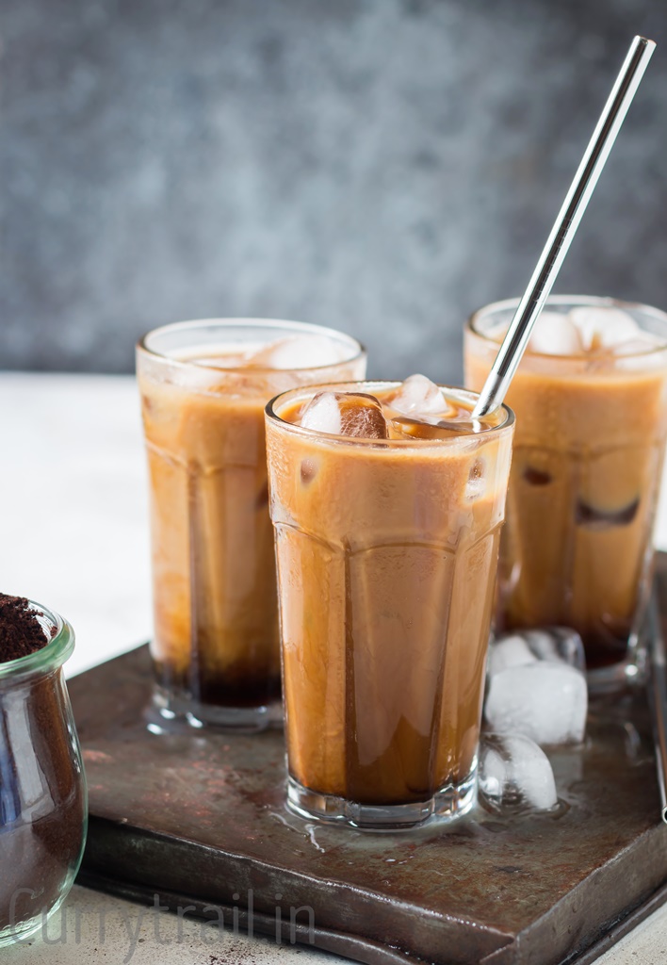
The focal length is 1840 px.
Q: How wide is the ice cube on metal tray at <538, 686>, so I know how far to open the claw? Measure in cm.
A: Around 3.8 centimetres, I'd say.
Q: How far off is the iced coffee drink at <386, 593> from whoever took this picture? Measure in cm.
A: About 59.2 centimetres.
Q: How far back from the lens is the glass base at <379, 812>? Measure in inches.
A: It's roughly 24.2 inches from the lens.
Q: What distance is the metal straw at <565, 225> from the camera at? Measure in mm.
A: Depth: 598 millimetres.
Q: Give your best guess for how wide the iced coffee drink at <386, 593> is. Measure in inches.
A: Somewhere near 2.7 inches.
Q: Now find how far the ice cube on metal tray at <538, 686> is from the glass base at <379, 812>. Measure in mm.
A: ~95 millimetres
